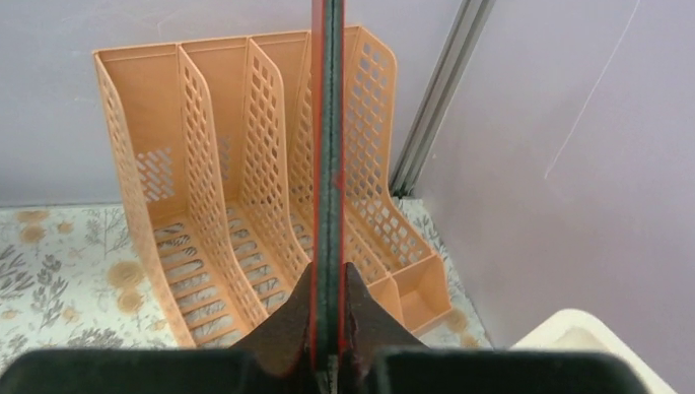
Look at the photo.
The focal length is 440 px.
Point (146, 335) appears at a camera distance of 0.505 meters.
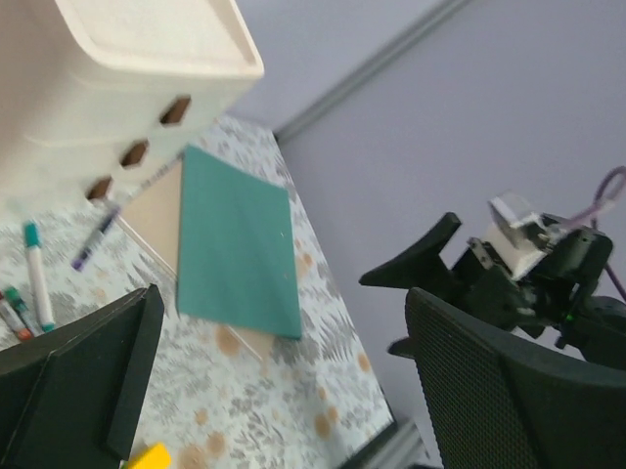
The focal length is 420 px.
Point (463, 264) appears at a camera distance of 0.454 meters.
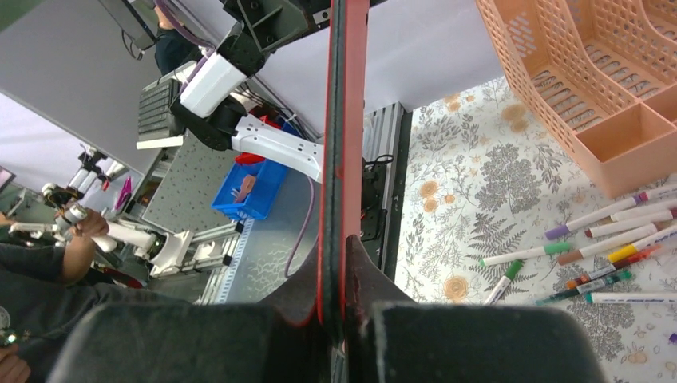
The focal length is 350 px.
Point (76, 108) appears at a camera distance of 2.013 meters.
